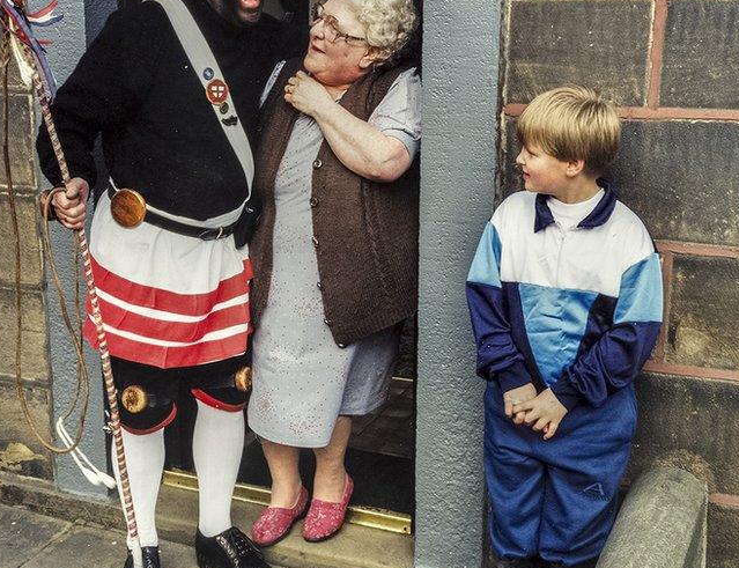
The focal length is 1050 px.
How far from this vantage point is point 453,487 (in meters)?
3.07

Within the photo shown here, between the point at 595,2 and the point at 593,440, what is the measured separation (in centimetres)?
108

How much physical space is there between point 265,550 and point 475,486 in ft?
2.58

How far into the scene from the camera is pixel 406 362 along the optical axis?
15.6 ft

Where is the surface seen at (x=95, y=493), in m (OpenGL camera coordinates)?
(-0.94, -0.72, -3.57)

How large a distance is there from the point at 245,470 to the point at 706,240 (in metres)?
1.96

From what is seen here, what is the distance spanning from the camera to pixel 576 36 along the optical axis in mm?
2671

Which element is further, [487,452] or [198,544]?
[198,544]

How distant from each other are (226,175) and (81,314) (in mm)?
791

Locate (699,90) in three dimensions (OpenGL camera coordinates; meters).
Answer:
(0.81, 0.47, -2.61)

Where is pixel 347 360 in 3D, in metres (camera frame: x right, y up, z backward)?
(-0.07, -0.23, -3.19)

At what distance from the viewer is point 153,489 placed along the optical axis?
10.5 feet

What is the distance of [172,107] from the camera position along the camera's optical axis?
2.89 m

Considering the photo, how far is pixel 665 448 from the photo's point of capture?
285cm

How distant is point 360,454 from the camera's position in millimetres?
4052

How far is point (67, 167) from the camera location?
281 centimetres

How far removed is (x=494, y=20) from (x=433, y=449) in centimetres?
122

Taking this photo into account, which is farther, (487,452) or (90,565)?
(90,565)

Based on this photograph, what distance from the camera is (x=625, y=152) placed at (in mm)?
2700

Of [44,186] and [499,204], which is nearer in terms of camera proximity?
[499,204]

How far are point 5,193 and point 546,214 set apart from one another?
189 cm
